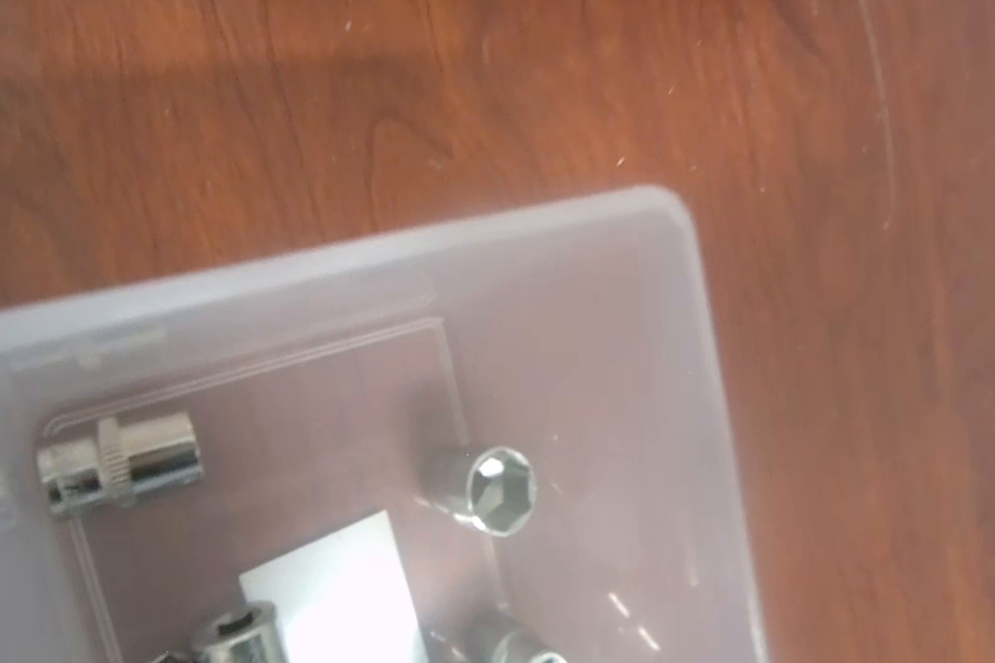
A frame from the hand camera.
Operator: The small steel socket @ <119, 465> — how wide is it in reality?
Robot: 16mm
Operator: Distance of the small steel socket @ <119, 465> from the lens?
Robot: 116mm
